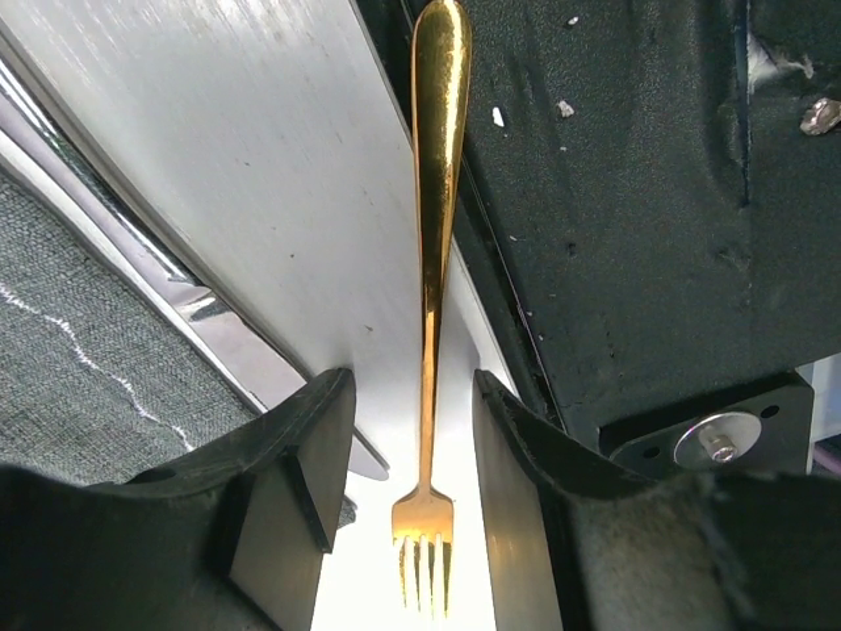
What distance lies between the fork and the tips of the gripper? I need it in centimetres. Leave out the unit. 8.7
